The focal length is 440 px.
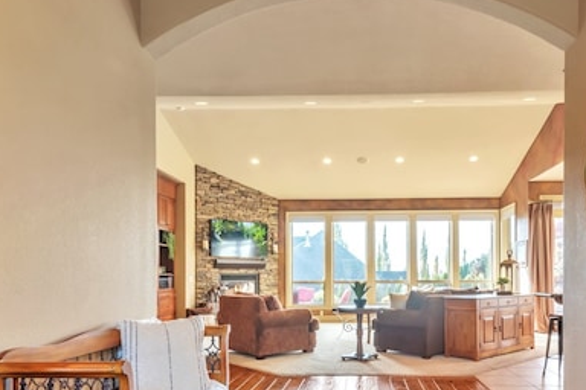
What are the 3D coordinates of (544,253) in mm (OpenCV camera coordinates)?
(4324, 1003, 7026)

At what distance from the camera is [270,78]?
15.0ft

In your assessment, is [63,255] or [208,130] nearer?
[63,255]

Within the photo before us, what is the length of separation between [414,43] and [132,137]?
8.17 ft

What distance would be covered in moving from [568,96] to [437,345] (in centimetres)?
382

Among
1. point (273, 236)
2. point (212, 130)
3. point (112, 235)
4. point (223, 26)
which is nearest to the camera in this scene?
point (112, 235)

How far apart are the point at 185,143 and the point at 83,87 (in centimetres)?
548

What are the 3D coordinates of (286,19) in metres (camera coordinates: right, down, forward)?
(-0.03, -1.44, 3.83)

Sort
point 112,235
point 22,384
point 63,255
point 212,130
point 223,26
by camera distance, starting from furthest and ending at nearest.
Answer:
point 212,130, point 223,26, point 112,235, point 63,255, point 22,384

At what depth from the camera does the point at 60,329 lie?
2084 millimetres

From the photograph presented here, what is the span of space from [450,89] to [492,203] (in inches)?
222

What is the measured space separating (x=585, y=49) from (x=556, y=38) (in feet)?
0.77

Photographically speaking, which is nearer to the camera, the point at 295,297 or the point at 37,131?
the point at 37,131

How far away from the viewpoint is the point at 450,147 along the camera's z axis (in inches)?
295

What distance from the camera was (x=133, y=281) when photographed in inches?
107

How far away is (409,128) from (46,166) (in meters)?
5.98

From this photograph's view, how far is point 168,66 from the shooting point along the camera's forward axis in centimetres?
472

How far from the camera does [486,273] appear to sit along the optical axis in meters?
8.99

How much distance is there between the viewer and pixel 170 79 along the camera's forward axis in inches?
193

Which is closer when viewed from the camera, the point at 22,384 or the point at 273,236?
the point at 22,384

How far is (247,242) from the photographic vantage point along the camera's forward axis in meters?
8.89

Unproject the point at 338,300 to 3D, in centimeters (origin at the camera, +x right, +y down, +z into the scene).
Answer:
(102, 235, 957)

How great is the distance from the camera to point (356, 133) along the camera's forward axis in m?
7.44
